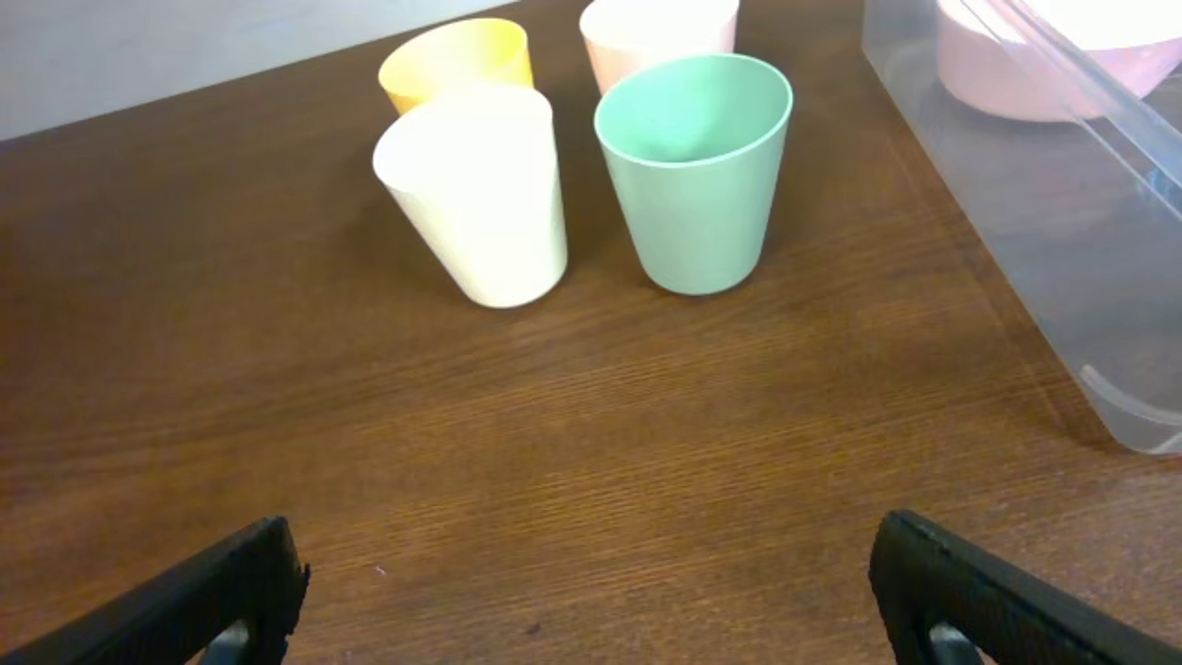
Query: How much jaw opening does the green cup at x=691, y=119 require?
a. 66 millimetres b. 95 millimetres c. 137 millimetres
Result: a.
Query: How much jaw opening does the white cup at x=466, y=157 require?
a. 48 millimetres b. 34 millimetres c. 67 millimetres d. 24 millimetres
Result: c.
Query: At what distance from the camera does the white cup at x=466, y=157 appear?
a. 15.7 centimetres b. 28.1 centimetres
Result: b.
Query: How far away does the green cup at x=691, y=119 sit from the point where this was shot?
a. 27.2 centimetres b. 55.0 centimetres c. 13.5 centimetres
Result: a.
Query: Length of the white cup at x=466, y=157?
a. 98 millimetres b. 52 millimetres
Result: a.
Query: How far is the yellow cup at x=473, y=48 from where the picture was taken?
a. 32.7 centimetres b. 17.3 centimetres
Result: a.
